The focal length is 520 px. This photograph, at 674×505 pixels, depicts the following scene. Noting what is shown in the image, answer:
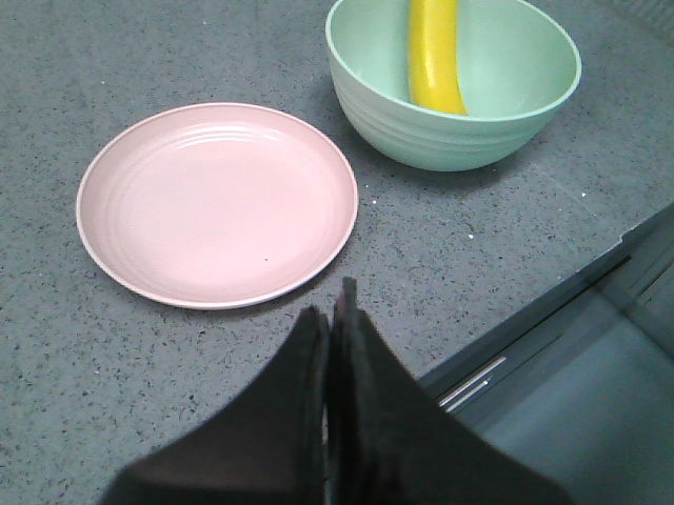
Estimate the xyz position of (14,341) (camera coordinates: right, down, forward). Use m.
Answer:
(-0.196, 0.068, 0.316)

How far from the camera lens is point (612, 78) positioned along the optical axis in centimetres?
55.9

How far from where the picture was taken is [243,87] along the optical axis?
19.44 inches

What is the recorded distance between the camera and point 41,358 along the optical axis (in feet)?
1.020

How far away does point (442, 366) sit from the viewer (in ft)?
1.105

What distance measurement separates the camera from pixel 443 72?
17.03 inches

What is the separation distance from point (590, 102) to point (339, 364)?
0.514 m

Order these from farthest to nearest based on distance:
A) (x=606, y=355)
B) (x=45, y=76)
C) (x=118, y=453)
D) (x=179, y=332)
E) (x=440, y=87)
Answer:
(x=606, y=355) → (x=45, y=76) → (x=440, y=87) → (x=179, y=332) → (x=118, y=453)

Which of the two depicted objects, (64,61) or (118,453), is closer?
(118,453)

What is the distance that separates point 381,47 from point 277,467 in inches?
18.17

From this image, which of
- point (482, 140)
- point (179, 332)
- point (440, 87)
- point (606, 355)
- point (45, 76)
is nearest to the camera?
point (179, 332)

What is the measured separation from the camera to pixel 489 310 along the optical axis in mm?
360

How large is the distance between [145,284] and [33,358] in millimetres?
75

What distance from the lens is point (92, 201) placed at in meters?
0.362

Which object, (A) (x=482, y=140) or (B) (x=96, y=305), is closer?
(B) (x=96, y=305)

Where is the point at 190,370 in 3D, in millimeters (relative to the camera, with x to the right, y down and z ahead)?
(-89, 86, 314)

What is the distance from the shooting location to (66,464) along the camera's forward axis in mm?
277

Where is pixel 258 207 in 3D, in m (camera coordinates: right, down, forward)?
(-0.061, -0.016, 0.395)

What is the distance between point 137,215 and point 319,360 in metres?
0.314

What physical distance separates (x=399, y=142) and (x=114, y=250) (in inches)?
8.34

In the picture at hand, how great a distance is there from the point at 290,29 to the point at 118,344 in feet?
1.270

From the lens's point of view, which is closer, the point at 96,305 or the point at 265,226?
the point at 96,305

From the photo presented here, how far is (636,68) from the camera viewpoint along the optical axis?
575mm
